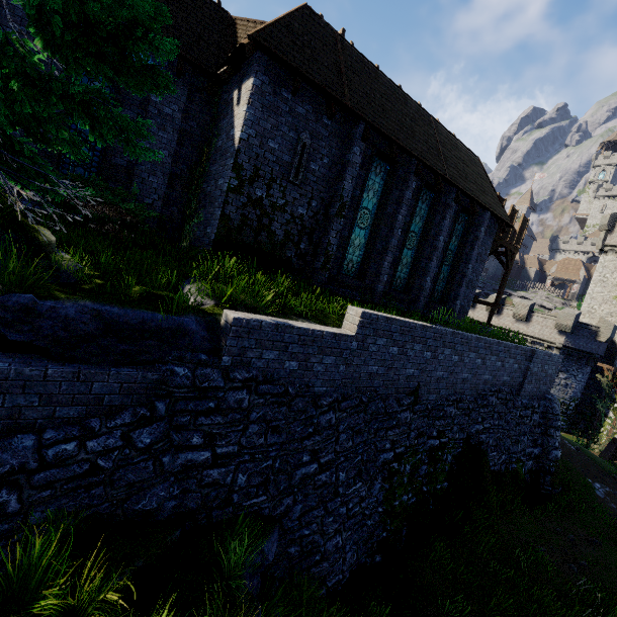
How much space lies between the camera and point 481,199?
15.9m

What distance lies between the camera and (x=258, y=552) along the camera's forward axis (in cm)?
582

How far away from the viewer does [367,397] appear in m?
8.24

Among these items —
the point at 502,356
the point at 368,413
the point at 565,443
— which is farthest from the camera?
the point at 565,443

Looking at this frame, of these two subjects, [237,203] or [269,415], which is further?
[237,203]

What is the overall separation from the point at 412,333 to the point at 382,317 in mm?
1320

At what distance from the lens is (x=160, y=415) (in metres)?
5.27

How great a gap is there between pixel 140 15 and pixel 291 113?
705 centimetres

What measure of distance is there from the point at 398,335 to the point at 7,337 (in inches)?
294

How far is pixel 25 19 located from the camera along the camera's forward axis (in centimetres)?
855

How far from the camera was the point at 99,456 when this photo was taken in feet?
15.7

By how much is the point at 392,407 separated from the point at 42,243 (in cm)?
850

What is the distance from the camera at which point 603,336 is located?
99.2 ft

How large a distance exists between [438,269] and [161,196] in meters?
12.3

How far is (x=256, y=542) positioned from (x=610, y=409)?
40.4m

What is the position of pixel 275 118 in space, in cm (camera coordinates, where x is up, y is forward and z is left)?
(576, 987, 99)

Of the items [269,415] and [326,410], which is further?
[326,410]

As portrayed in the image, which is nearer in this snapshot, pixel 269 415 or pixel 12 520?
pixel 12 520

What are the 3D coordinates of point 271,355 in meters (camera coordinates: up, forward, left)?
(-0.93, 6.37, 0.72)

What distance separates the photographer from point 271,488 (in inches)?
263

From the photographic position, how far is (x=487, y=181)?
1749 cm

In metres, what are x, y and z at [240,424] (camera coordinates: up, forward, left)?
(-2.20, 6.15, 1.29)

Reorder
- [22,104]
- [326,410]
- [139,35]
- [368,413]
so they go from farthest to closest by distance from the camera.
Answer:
[368,413] → [326,410] → [22,104] → [139,35]
